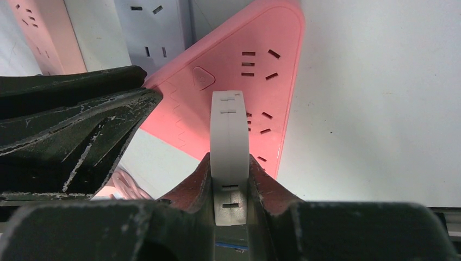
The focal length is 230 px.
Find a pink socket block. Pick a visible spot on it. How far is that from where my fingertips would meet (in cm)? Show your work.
Where the fingertips would meet: at (231, 158), depth ~ 14.9 cm
Pink socket block: at (244, 58), depth ~ 13.5 cm
Forward = object depth - fingertip depth = 13.5 - 14.9 = -1.4 cm
Right of the fingertips ~ 0.7 cm
Down from the fingertips ~ -5.9 cm
Straight-line distance = sqrt(forward**2 + right**2 + down**2) = sqrt((-1.4)**2 + 0.7**2 + (-5.9)**2) = 6.1 cm
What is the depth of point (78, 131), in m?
0.130
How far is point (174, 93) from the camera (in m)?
0.155
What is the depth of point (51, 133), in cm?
11.7
